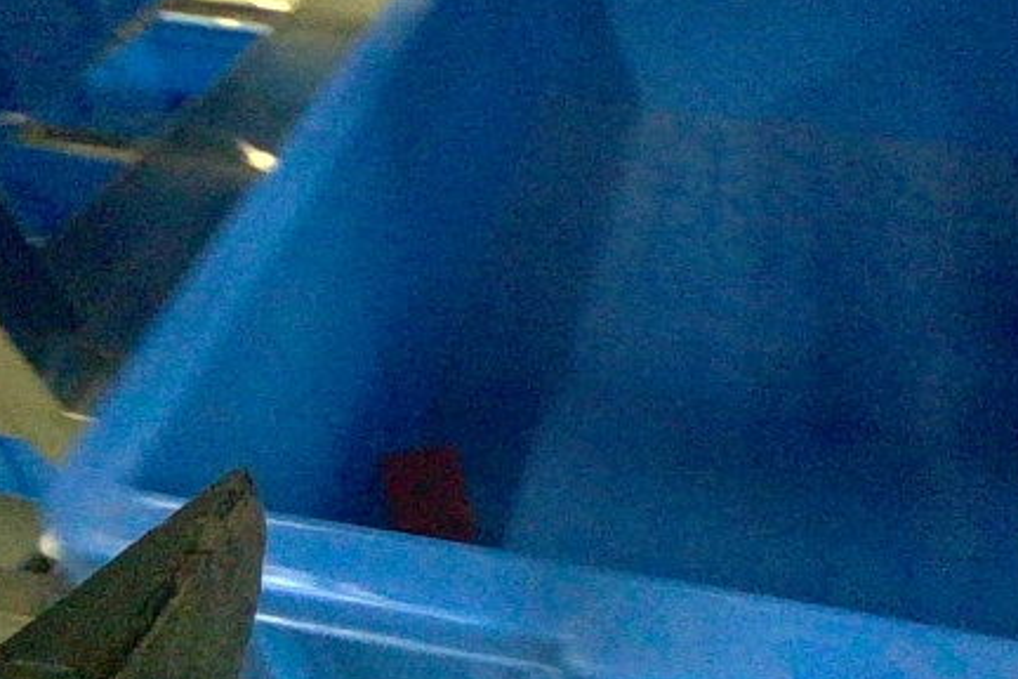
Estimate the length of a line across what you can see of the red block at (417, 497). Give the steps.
Physical size ≈ 3.1 cm
Edge pixels: (388, 502), (465, 491)
Size in the image = √((465 − 388)² + (502 − 491)²) = 78 px
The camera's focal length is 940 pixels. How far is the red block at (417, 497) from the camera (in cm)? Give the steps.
Distance = focal length × physical size ÷ size in the image = 940 × 3.1 ÷ 78 = 37.4 cm
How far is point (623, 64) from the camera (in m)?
0.623
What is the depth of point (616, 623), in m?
0.180
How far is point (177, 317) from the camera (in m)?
0.241
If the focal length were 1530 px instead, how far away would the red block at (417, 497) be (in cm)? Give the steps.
Distance = focal length × physical size ÷ size in the image = 1530 × 3.1 ÷ 78 = 60.8 cm
